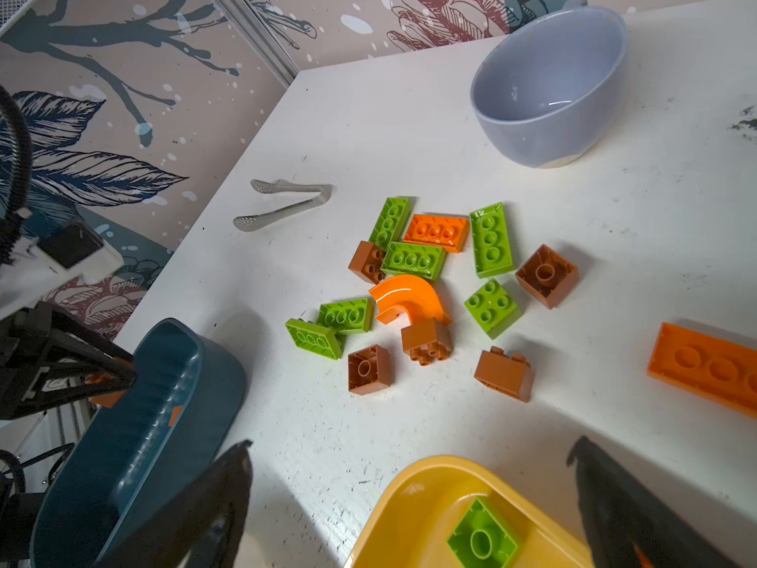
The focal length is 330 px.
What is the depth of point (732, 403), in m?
0.17
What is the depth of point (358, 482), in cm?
26.6
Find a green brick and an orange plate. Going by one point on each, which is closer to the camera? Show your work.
Green brick: at (488, 219), depth: about 30.3 cm
Orange plate: at (756, 382), depth: about 17.3 cm
Depths: 17.3 < 30.3
Closer: orange plate
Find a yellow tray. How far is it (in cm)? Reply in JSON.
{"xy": [423, 502], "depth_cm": 20.8}
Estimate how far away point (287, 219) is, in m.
0.49
